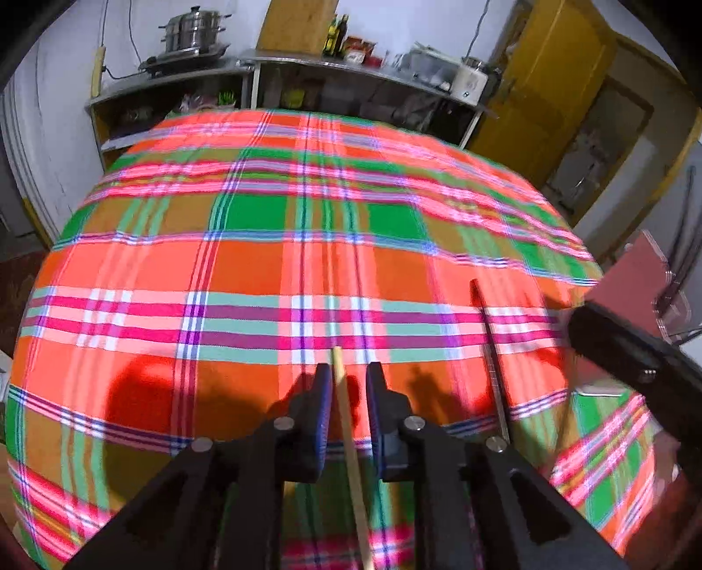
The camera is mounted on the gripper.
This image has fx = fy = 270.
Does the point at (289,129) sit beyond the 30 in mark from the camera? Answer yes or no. No.
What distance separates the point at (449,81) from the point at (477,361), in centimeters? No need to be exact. ~139 cm.
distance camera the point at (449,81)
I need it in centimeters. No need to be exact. ~90 cm.
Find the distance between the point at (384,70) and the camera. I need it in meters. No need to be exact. ~0.87 m.
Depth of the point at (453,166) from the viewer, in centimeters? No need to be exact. ~35 cm.
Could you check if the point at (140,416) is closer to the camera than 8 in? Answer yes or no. Yes.
